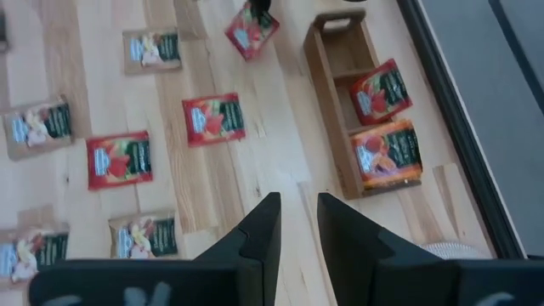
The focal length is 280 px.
(1) Does the left half of the photo contain more or less of the red strawberry sachet at pixel <117, 152> than the right half?
Solution: More.
(2) Facing the same way as the lens, would the red strawberry sachet at pixel <117, 152> be off to your left or right?
Solution: Left.
